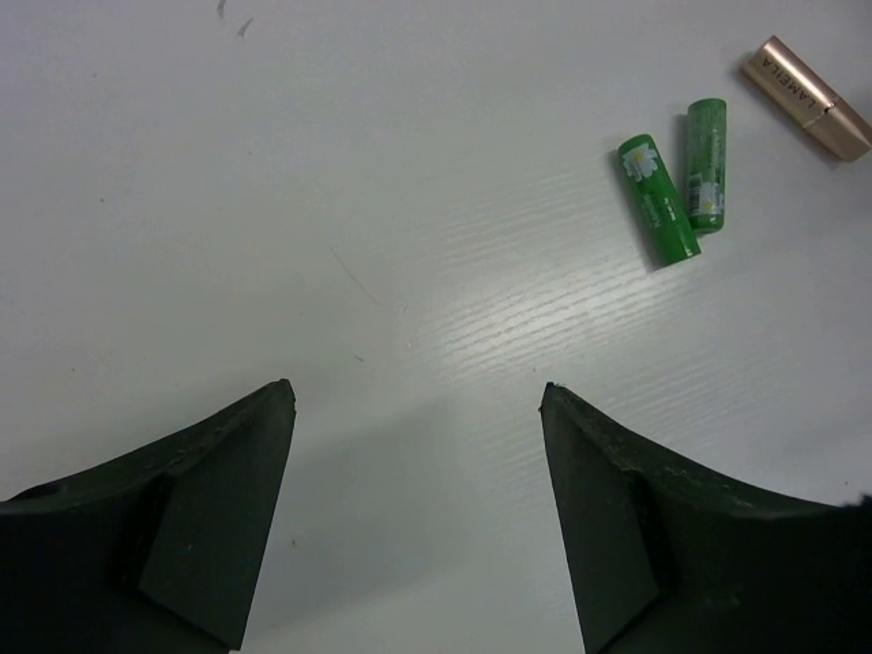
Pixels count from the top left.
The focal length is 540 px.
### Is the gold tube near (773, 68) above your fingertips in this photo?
yes

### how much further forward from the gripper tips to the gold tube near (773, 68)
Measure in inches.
roughly 8.0 in

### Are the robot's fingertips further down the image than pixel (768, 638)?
no

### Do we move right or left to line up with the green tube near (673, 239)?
right

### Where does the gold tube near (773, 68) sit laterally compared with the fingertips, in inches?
7.3 in to the right

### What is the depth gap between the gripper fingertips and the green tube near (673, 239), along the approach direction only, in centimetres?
roughly 12.5 cm

